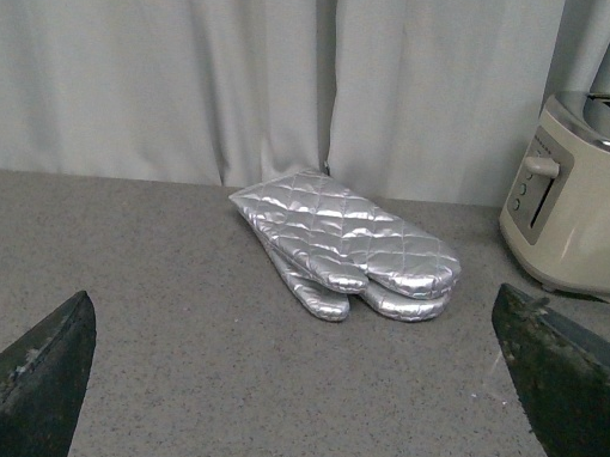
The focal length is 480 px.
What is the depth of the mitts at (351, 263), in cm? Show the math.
True size ≈ 28.1 cm
Endpoints: (232, 195), (439, 313)
Apparent size = √((439 - 232)² + (313 - 195)²) = 238 px
Depth = focal length × true size / apparent size = 480 × 28.1 / 238 = 56.7 cm
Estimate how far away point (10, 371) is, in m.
0.073
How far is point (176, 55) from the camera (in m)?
0.612
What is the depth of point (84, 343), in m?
0.092
